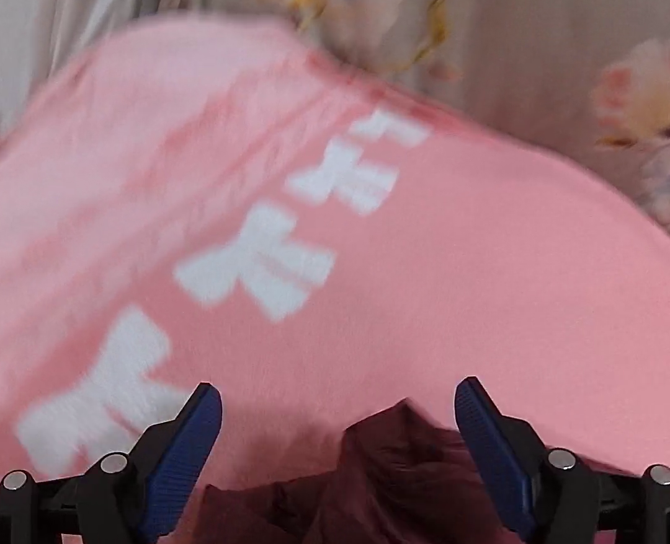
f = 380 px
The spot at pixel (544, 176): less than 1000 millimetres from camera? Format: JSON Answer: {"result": true}
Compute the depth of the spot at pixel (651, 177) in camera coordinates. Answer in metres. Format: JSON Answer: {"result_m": 0.411}
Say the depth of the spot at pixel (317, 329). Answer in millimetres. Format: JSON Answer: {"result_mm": 245}
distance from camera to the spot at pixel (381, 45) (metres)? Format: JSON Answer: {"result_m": 0.474}
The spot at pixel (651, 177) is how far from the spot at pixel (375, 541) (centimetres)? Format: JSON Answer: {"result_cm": 59.8}
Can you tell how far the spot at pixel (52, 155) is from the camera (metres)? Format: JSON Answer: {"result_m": 0.306}
